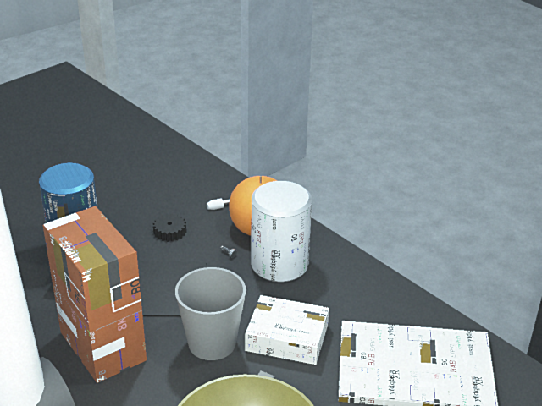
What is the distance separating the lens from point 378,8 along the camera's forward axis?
4135mm

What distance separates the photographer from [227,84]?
3520mm

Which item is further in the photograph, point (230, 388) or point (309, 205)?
point (309, 205)

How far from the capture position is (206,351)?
101.0 centimetres

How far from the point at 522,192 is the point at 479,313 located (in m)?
0.636

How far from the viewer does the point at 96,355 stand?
96.7 centimetres

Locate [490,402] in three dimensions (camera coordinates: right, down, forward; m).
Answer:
(0.236, 0.215, 0.965)

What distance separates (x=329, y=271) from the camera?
1150 mm

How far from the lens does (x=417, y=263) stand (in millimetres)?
2649

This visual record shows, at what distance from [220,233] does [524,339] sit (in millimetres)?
1441

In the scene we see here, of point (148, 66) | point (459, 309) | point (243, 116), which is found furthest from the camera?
point (148, 66)

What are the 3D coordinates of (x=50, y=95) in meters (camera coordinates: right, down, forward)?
(-0.371, -0.182, 1.509)

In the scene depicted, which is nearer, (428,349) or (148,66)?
(428,349)

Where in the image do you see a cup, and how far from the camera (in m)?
(211, 297), 1.042 m

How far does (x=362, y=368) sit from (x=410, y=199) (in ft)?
6.408

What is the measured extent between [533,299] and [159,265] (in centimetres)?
164.7

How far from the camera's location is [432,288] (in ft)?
8.404

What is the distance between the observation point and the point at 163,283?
1.122 meters
